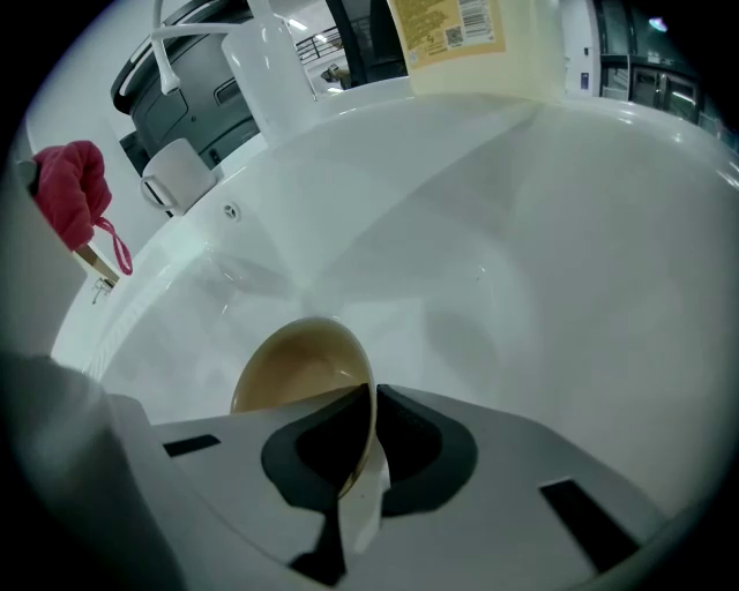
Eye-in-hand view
Relative to the camera, the surface at (374,209) sits at a depth of 117 mm.
The range from the camera to the tan bowl @ (304,367) is 134 mm.
In terms of distance to the camera, between the surface at (320,277) and the surface at (457,186) the larger belongs to the surface at (320,277).
